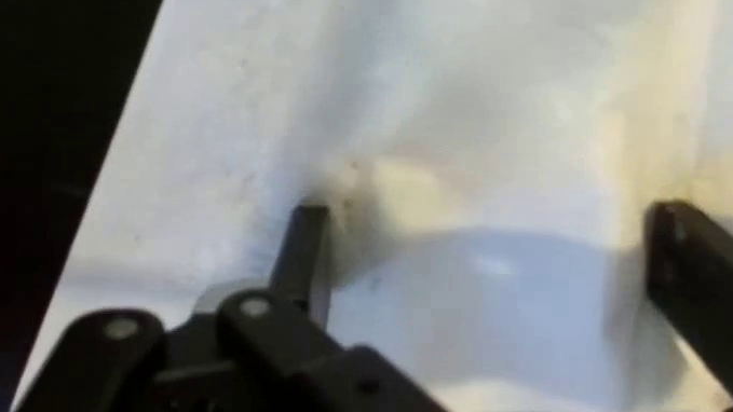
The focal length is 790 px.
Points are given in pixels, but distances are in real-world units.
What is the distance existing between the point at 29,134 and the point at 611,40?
0.363ft

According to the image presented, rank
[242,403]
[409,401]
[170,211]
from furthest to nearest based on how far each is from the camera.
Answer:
[170,211], [242,403], [409,401]

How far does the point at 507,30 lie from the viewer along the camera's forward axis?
5.38 inches

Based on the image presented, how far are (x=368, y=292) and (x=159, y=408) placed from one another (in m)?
0.06

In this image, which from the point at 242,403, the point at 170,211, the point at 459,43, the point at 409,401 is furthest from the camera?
the point at 170,211

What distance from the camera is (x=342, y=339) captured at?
0.538ft

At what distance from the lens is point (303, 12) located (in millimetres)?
138

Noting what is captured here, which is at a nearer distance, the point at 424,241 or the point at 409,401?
the point at 409,401

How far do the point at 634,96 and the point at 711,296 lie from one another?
0.04 metres

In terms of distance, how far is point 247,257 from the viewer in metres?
0.16

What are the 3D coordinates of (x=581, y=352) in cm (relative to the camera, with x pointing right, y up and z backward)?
(4.3, -2.9, -16.2)

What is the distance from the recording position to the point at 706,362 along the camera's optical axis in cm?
14.6

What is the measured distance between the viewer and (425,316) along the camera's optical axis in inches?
6.35

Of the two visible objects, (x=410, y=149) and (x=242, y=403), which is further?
(x=410, y=149)

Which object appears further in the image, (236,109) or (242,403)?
(236,109)

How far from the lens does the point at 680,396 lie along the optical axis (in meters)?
0.17

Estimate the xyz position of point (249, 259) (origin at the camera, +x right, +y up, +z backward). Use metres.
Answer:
(-0.024, -0.011, -0.161)

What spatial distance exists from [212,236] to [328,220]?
0.03m

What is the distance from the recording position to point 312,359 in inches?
4.10

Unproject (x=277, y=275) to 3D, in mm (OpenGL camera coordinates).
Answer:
(-15, -11, -131)

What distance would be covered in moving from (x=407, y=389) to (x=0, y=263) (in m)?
0.11

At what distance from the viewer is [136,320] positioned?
0.370 ft

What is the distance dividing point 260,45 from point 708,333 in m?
0.10
